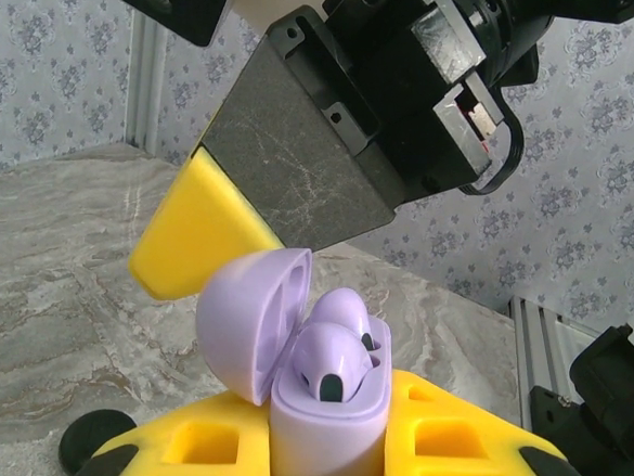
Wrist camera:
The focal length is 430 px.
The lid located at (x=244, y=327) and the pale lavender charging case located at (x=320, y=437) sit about 0.02 meters from each other.
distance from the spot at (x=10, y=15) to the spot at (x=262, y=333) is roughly 0.67 meters
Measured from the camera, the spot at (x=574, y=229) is 0.61 meters away.
